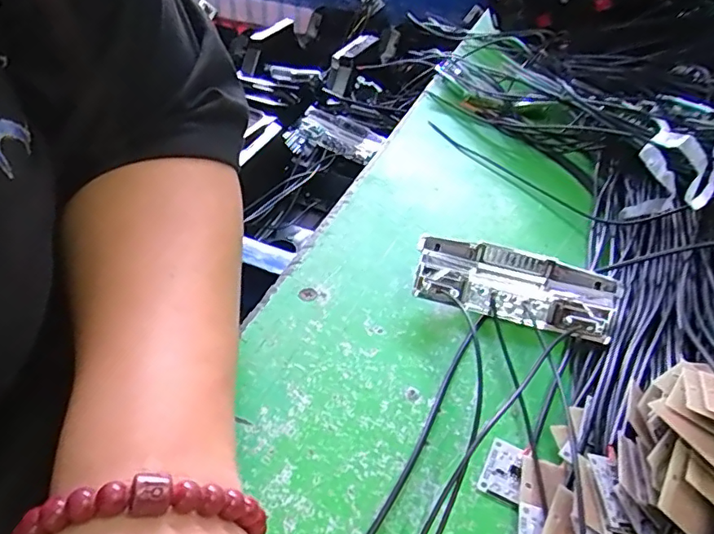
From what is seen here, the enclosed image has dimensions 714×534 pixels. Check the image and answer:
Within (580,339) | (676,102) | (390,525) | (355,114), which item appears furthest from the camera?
(355,114)

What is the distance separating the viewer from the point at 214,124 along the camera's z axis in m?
0.256

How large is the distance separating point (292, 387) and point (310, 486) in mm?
47

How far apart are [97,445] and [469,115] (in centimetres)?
36.9

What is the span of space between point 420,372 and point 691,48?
314mm

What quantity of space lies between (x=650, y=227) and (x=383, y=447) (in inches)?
8.42

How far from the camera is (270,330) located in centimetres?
27.0

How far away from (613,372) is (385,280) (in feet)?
0.391

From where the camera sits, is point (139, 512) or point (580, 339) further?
point (580, 339)

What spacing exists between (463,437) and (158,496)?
13.3cm

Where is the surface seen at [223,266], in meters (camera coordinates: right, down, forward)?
(-0.055, 0.000, 0.228)

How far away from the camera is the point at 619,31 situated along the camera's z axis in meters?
0.436

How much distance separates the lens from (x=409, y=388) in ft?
0.817

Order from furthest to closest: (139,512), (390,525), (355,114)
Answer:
(355,114)
(390,525)
(139,512)

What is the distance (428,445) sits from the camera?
0.753ft

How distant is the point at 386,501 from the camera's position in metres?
0.212

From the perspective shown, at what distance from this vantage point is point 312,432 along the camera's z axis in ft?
0.760

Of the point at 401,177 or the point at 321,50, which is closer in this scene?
the point at 401,177

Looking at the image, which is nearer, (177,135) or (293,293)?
(177,135)

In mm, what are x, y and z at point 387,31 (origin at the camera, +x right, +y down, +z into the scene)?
(46, -351, 822)

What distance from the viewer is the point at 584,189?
37.8cm

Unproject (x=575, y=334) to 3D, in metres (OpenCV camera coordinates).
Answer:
(0.106, 0.033, 0.267)

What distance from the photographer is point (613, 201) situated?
35.3 cm
